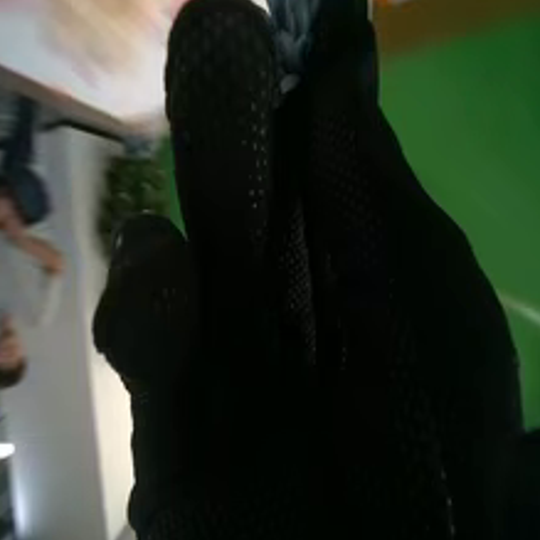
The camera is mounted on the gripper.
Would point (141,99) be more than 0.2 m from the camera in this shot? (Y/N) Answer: Y
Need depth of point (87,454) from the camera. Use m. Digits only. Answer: 2.79
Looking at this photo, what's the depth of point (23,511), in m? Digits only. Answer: 2.91
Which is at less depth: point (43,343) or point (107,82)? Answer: point (107,82)
